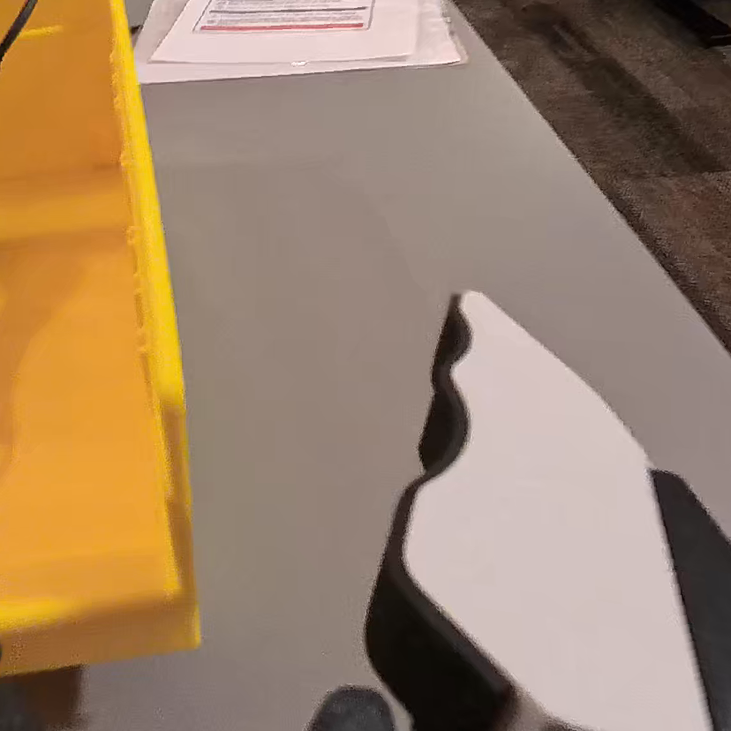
Of the pair the surface at (514, 542) and the surface at (248, 553), the one farther out is the surface at (248, 553).
From the surface at (143, 481) to the surface at (259, 303) it is 9.9cm.
The camera sees the surface at (425, 483) at a depth of 9.1cm.
Comparing the surface at (33, 183) with the surface at (706, 46), the object at greater depth is the surface at (706, 46).
Between the surface at (143, 481) and the surface at (259, 303), the one that lies farther from the camera is the surface at (259, 303).
